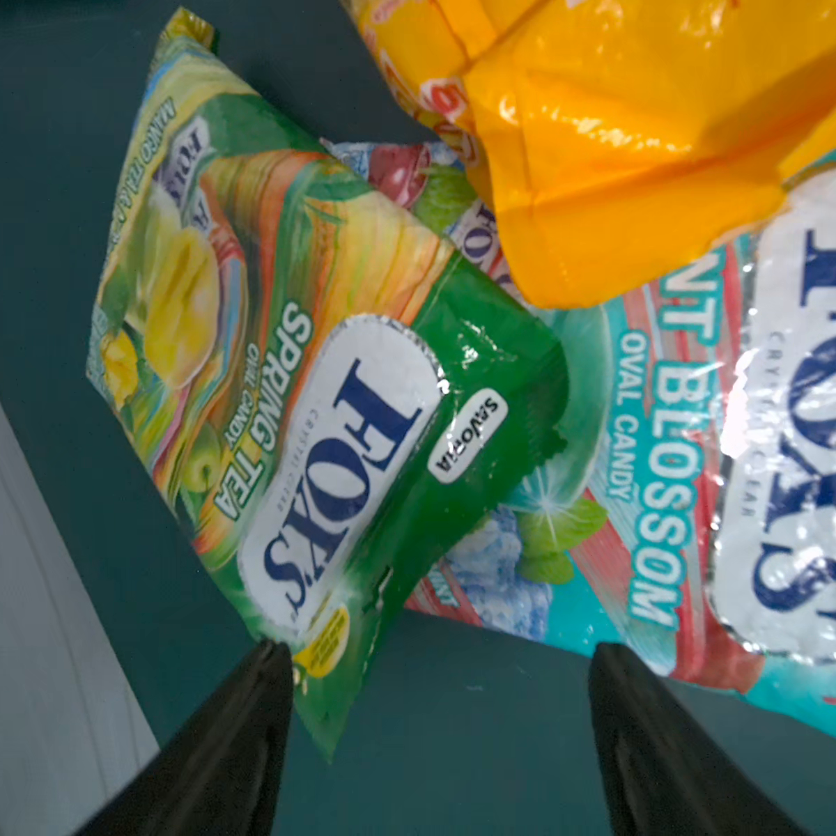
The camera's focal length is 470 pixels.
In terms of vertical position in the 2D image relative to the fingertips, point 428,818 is further down.
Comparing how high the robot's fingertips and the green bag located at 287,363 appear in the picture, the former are lower.
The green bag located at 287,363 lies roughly 7.5 cm from the fingertips.
